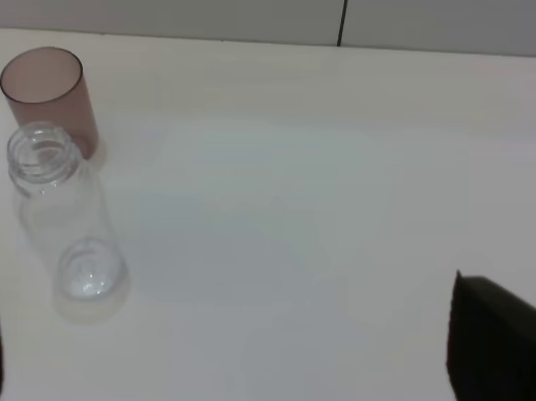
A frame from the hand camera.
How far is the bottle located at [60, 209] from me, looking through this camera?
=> approx. 41.1cm
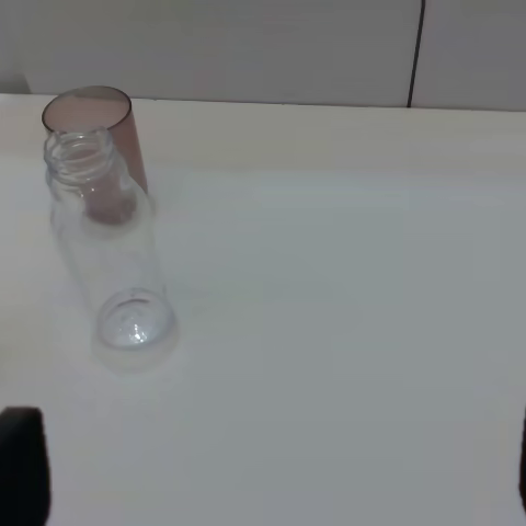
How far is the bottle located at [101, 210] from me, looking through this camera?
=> approx. 38.9cm
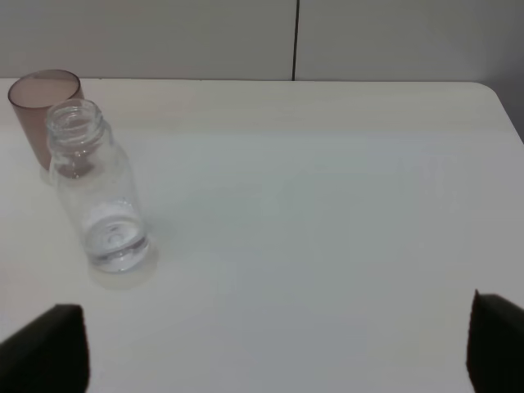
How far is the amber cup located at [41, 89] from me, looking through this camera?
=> approx. 50.8cm
